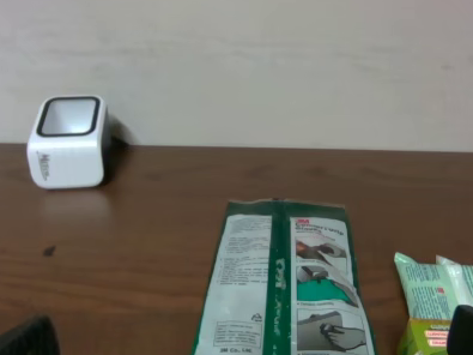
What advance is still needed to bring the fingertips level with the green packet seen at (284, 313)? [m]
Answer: ~0.166 m
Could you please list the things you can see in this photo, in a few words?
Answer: A small cube-shaped object, several packets, a small box, a table and gripper tips
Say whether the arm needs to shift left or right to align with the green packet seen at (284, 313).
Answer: Right
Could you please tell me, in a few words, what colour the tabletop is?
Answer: Dark brown
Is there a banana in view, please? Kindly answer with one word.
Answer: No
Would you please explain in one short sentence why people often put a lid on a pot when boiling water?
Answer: A lid keeps the heat in, so the water boils faster.
